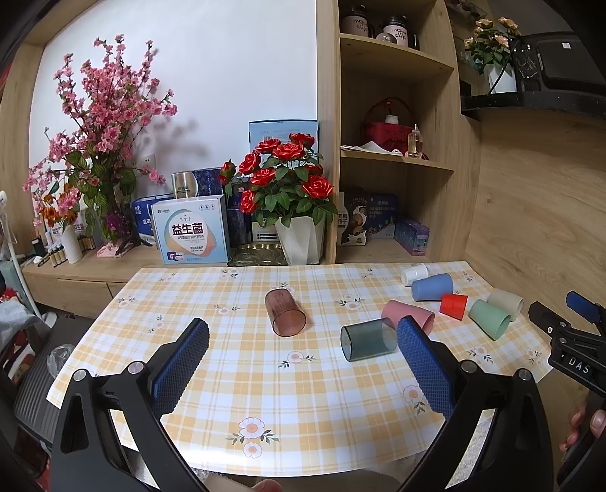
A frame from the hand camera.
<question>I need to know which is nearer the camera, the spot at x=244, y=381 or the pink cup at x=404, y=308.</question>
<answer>Should be the spot at x=244, y=381.</answer>
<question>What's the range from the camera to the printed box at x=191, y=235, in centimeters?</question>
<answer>Roughly 75.8 cm.</answer>
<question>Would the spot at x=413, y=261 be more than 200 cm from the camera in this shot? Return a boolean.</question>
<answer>False</answer>
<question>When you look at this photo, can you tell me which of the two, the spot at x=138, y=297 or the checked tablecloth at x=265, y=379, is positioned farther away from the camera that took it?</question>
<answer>The spot at x=138, y=297 is farther.</answer>
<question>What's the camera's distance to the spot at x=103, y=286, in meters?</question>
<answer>0.694 m.</answer>
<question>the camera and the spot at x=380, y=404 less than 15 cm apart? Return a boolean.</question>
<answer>False</answer>
